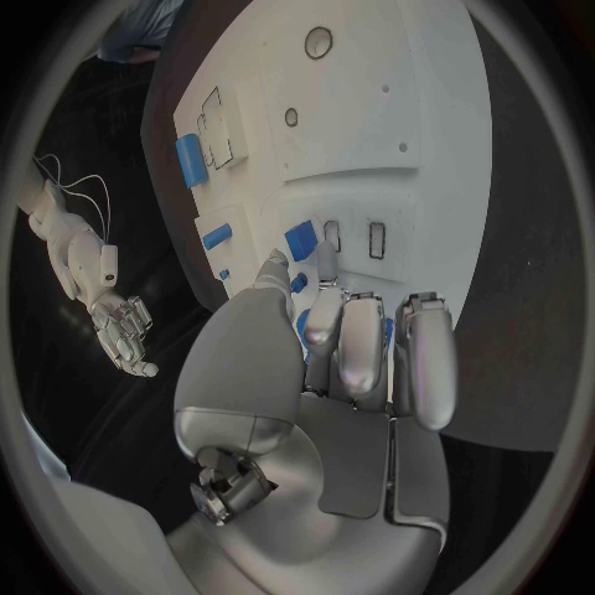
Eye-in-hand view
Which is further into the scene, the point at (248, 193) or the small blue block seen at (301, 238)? the point at (248, 193)
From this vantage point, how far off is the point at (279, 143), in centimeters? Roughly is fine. About 12 cm.
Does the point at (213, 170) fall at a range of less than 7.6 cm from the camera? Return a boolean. false
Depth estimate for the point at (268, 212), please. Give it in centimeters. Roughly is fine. 17 cm from the camera.
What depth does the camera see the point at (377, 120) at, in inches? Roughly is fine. The point at (377, 120) sits about 3 in away.
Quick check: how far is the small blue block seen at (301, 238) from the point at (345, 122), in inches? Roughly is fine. Straight line: 3 in.
